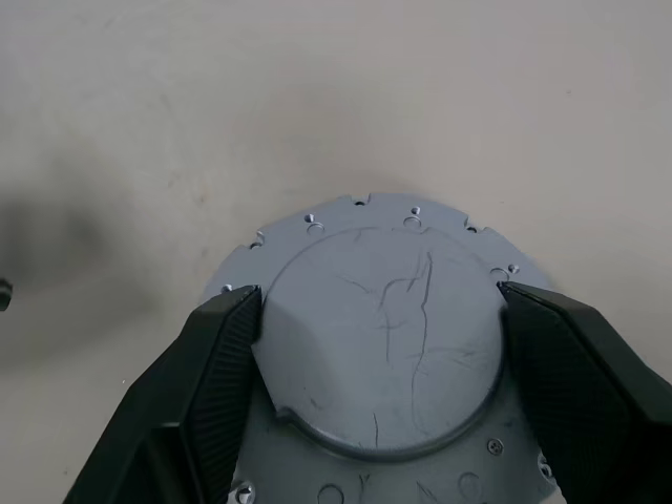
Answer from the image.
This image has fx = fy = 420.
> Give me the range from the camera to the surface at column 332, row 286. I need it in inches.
3.8in
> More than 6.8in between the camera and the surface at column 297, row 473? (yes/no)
no
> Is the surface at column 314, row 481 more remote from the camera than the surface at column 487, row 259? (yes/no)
no
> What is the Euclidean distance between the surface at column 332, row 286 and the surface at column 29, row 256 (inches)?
5.1in
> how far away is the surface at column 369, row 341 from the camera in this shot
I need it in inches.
3.5in
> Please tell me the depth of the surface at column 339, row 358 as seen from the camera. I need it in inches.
3.4in
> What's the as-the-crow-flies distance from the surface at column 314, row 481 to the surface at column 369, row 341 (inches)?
1.1in
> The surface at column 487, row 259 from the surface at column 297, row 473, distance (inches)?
2.5in
